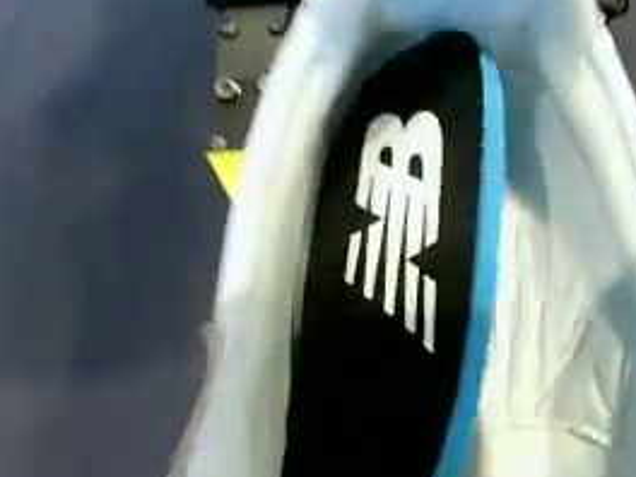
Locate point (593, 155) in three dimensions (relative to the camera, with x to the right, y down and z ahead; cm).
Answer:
(5.6, -1.9, 9.4)

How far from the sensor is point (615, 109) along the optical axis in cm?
8.8

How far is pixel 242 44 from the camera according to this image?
13.7cm

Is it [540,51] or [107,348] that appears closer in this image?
[540,51]

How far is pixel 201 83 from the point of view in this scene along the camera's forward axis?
198 mm

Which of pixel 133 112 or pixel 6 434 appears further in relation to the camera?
pixel 133 112

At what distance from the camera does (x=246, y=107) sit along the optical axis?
0.132m

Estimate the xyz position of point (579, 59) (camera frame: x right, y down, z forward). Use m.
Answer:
(0.050, -0.038, 0.088)

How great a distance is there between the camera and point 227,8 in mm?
140

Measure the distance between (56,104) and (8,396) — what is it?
4.90 inches

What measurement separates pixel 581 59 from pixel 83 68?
207 mm

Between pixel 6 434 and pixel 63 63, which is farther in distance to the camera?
pixel 63 63

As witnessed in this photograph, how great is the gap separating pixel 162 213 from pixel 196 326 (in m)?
0.044

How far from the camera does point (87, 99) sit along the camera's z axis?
7.99 inches

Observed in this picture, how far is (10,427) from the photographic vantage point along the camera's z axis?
0.533 ft

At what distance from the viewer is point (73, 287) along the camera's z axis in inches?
6.95
